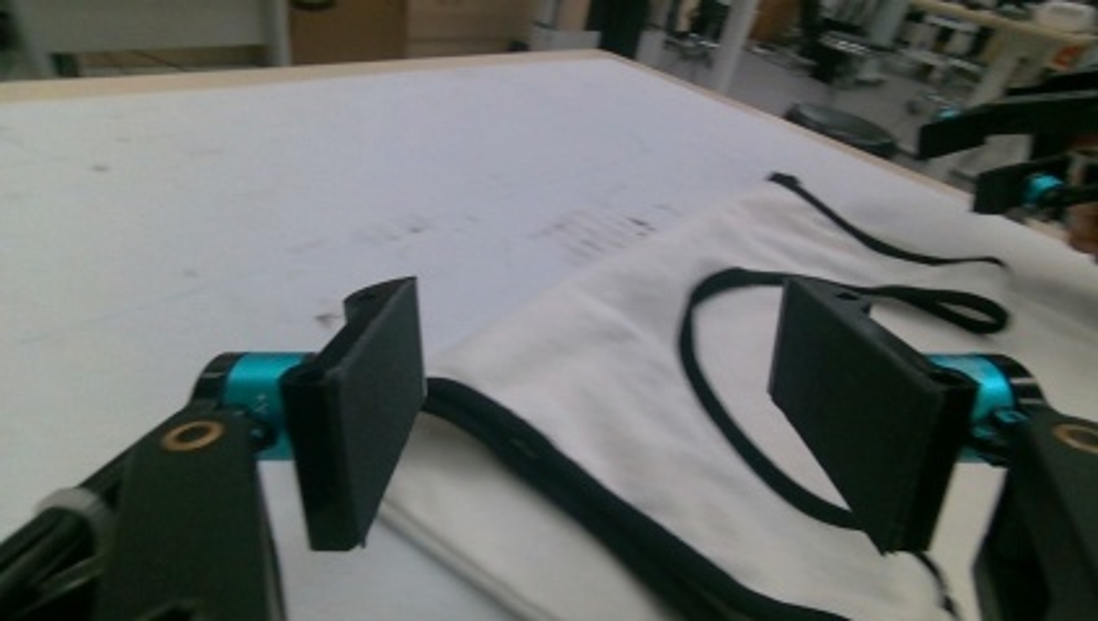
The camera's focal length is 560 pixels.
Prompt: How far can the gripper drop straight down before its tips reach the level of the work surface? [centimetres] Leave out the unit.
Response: 7.0

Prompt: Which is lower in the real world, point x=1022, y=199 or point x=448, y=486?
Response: point x=448, y=486

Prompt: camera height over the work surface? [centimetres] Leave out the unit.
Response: 14.1

